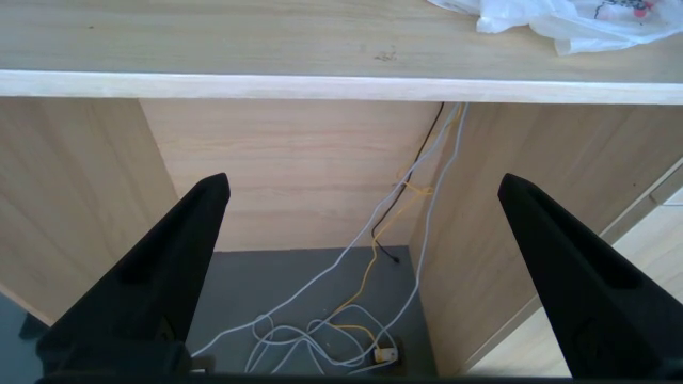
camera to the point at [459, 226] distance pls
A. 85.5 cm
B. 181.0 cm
A
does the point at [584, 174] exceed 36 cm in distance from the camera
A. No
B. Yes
B
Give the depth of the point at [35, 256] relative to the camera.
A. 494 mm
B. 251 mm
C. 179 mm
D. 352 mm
A
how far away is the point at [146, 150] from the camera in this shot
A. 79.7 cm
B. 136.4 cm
A
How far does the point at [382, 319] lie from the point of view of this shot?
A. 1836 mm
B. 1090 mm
B
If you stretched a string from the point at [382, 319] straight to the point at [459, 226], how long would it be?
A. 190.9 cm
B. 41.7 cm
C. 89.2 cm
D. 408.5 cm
B
